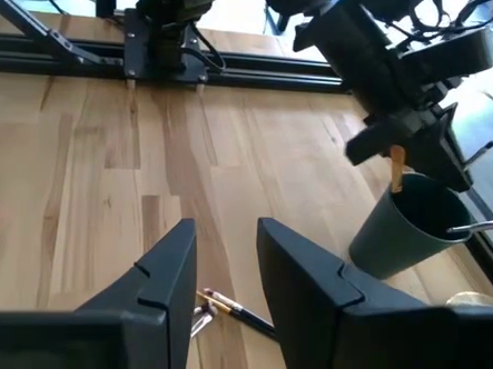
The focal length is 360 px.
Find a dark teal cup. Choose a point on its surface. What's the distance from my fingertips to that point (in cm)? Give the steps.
Where the fingertips would meet: pixel (234, 230), depth ≈ 10.9 cm
Dark teal cup: pixel (403, 235), depth ≈ 33.3 cm
Ahead = object depth − fingertip depth = 33.3 − 10.9 = 22.4 cm
Right of the fingertips ≈ 17.9 cm
Down from the fingertips ≈ 4.3 cm
Straight-line distance = √(ahead² + right² + down²) = √(22.4² + 17.9² + 4.3²) = 29.0 cm
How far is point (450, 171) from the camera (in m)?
0.318
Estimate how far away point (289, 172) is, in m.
0.487
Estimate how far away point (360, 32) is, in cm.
31.7
